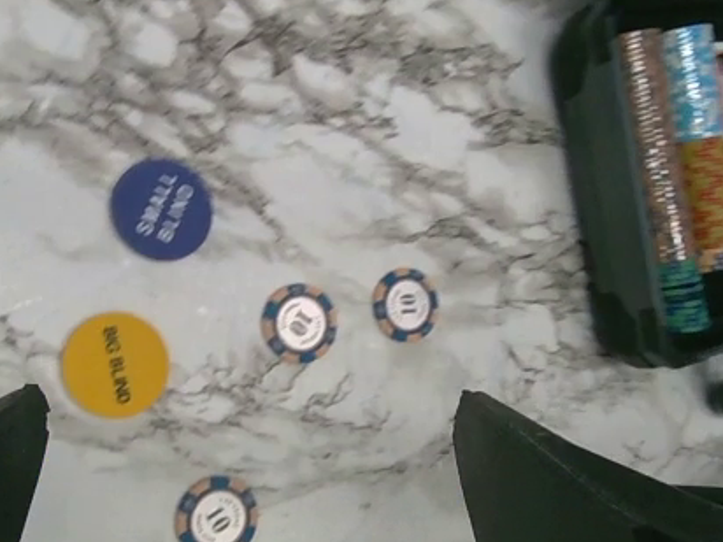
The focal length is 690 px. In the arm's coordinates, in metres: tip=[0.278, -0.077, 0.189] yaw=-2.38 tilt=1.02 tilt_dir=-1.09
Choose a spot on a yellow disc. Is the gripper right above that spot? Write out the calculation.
Yellow disc: pixel (116, 356)
Going straight down, the gripper lands at: (105, 393)
Error right in the image ≈ 0.005 m
Error up in the image ≈ 0.016 m
Image right, in the arm's axes = (cos(yaw), sin(yaw)) = (cos(-2.38), sin(-2.38)) = (-0.724, -0.690)
Image up, in the arm's axes = (-sin(yaw), cos(yaw)) = (0.690, -0.724)
Move = error right · image right + error up · image up = 0.005 · (-0.724, -0.690) + 0.016 · (0.690, -0.724) = (0.007, -0.015) m
New position = tip + move = (0.278, -0.077) + (0.007, -0.015) = (0.285, -0.092) m
Distance to move = √(0.007² + (-0.015)²) = 0.017 m
Lined up (within 0.02 m)? 0.017 < 0.02, so yes
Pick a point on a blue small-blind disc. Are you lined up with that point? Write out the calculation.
Blue small-blind disc: pixel (158, 200)
Going straight down, the gripper lands at: (105, 393)
Error right in the image ≈ 0.021 m
Error up in the image ≈ 0.089 m
Image right, in the arm's axes = (cos(yaw), sin(yaw)) = (cos(-2.38), sin(-2.38)) = (-0.724, -0.690)
Image up, in the arm's axes = (-sin(yaw), cos(yaw)) = (0.690, -0.724)
Move = error right · image right + error up · image up = 0.021 · (-0.724, -0.690) + 0.089 · (0.690, -0.724) = (0.046, -0.079) m
New position = tip + move = (0.278, -0.077) + (0.046, -0.079) = (0.324, -0.156) m
Distance to move = √(0.046² + (-0.079)²) = 0.091 m
Lined up (within 0.02 m)? 0.091 ≥ 0.02, so no
